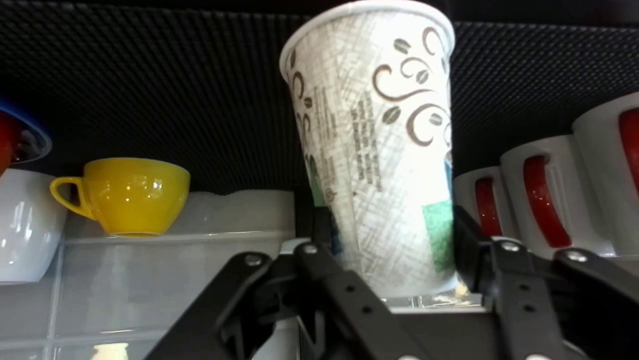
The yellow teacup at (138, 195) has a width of 7.2 cm.
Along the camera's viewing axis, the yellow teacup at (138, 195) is 32.1 cm out.
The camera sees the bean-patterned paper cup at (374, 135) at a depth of 13.3 cm.
